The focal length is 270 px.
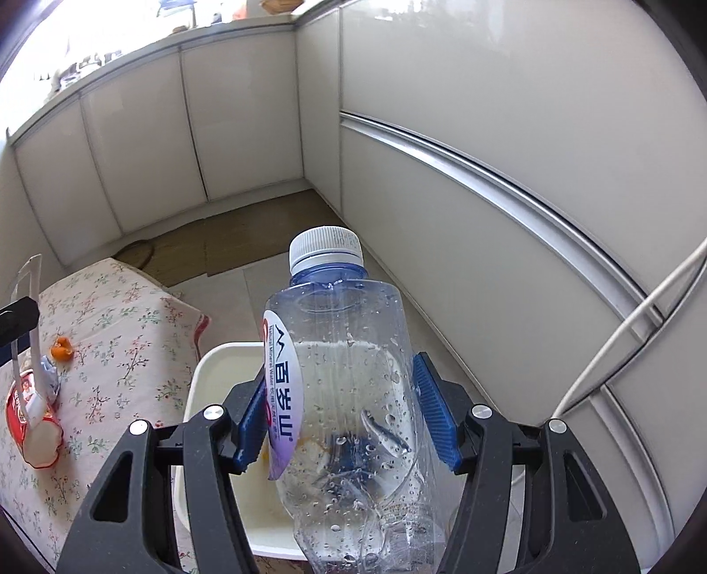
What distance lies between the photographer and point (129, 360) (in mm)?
264

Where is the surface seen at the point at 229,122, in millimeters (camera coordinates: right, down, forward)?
(-423, -599, 759)

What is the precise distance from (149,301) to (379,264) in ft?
1.956

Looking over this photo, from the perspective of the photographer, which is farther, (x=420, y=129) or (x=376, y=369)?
(x=420, y=129)

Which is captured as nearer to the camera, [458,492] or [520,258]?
[520,258]

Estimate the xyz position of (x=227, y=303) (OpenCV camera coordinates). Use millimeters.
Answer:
(-328, 29, 685)

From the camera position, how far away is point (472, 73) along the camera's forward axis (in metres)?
0.227

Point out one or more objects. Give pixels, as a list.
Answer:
- clear plastic water bottle [349, 398]
- white cable [614, 335]

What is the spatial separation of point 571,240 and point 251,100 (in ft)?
3.263

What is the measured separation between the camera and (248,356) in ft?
0.944

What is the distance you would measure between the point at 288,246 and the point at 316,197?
33.3 centimetres

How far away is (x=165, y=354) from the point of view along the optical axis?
295 millimetres

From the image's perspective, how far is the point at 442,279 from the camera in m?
0.455

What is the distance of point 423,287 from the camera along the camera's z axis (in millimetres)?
522

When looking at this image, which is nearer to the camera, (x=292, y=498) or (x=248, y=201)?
(x=292, y=498)

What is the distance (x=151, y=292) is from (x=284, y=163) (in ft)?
2.613

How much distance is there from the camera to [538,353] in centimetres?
28.6

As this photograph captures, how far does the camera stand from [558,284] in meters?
0.237
